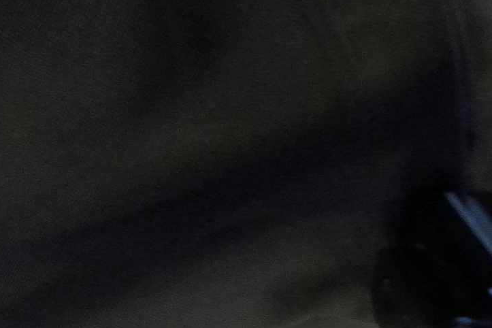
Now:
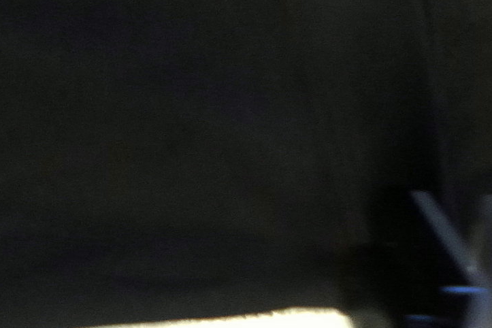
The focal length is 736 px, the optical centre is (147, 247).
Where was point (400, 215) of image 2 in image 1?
moved
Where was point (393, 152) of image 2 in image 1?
moved
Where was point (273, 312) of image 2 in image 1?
out of view
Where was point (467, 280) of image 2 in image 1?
on the gripper
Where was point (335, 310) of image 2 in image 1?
out of view
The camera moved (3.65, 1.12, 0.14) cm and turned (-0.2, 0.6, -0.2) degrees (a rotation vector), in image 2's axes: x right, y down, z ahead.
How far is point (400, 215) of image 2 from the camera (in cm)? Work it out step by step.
Match in image 1: it moved, so can't triangulate
Depth: about 15.6 cm
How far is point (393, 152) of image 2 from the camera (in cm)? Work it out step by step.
Match in image 1: it moved, so can't triangulate
Depth: about 17.2 cm
